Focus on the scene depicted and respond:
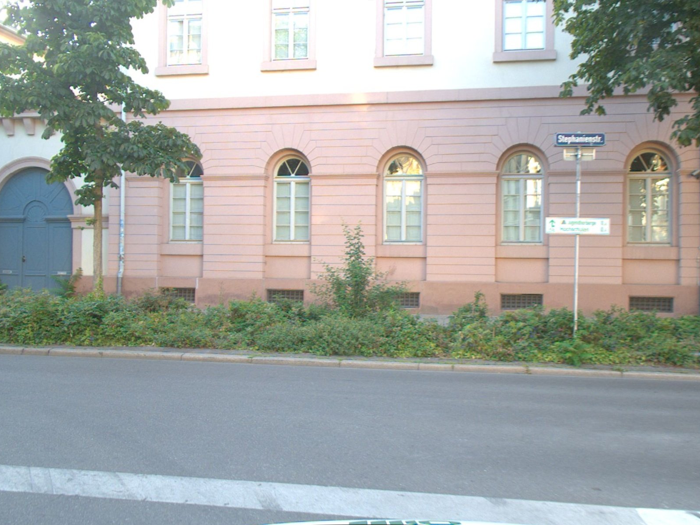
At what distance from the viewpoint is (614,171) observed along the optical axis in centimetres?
1710

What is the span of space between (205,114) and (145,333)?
8.21m

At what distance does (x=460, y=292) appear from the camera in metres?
17.8

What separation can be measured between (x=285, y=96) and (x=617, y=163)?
8.63m

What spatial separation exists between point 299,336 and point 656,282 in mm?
9149

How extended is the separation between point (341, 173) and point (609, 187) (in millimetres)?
6732

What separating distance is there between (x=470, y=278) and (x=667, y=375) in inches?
312

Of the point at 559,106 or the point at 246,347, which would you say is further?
the point at 559,106

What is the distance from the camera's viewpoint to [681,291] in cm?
1669

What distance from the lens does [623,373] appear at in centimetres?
1049

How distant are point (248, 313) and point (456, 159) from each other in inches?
280

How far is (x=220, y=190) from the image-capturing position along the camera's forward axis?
19.3 metres

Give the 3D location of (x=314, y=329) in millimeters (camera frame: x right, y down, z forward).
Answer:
(-617, 1110, 12373)

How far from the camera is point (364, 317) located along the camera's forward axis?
1257 centimetres

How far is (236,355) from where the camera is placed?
1186cm

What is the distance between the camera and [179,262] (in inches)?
780

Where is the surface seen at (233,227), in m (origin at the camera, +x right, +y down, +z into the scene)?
(-3.15, -0.91, 19.22)

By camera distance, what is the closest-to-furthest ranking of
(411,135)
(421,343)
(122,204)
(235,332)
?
(421,343)
(235,332)
(411,135)
(122,204)

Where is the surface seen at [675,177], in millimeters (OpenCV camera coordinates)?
(7989, -1987, 17157)

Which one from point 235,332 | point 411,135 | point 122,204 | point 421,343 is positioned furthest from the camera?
point 122,204

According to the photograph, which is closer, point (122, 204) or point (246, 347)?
point (246, 347)

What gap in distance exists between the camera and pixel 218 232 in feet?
63.4

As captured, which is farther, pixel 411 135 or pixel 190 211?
pixel 190 211
